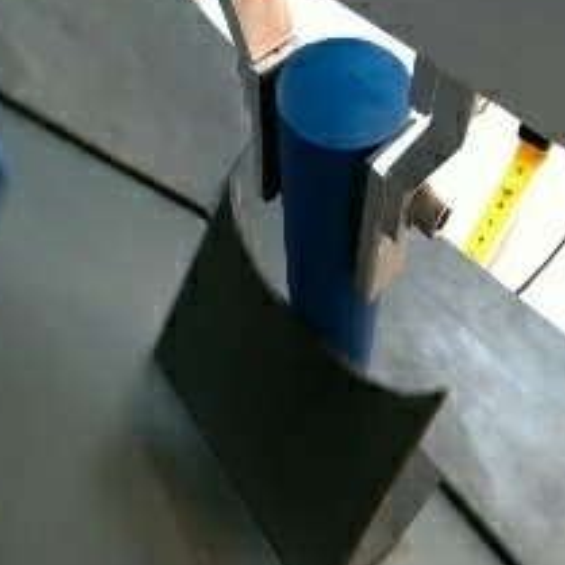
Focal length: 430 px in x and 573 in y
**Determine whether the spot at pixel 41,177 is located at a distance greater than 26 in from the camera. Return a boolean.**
false

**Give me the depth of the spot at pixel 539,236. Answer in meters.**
roughly 0.533 m

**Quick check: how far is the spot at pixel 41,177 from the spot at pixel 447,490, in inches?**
roughly 13.8 in

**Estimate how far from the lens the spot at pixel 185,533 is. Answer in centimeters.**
roughly 13.6 cm

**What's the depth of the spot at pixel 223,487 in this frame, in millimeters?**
roughly 166 mm

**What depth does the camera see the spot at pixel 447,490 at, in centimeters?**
roughly 33.4 cm

